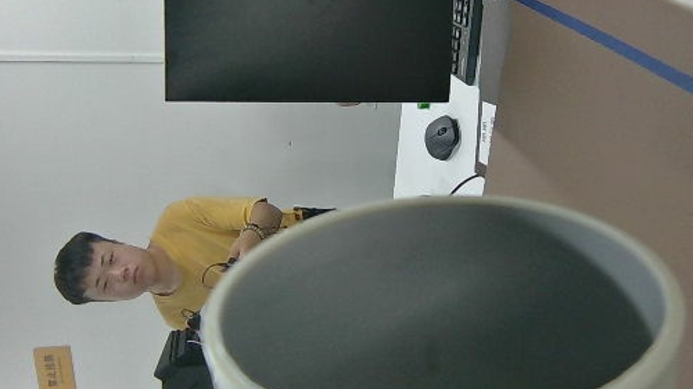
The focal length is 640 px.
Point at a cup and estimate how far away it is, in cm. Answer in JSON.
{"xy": [428, 334], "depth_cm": 15.2}
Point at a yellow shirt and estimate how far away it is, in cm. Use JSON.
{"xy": [197, 230], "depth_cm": 206.4}
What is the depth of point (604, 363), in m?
0.145
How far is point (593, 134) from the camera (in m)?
0.523
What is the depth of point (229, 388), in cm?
10.4
